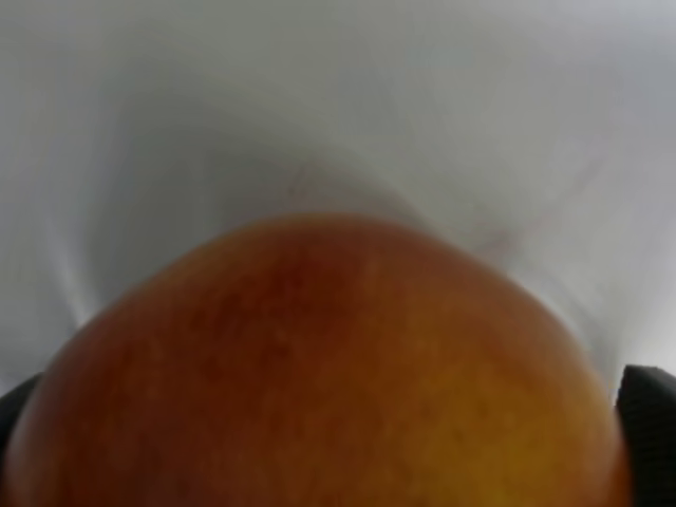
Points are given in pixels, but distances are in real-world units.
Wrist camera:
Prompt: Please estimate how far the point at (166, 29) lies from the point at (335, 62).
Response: Approx. 31 mm.

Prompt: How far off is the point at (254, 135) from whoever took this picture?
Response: Approx. 124 mm.

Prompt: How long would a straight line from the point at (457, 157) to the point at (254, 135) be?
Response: Approx. 40 mm.

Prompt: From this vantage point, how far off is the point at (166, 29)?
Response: Approx. 117 mm.

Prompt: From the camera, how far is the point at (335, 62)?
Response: Approx. 121 mm.

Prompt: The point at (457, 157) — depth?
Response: Approx. 126 mm.

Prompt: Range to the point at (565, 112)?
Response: Approx. 124 mm.

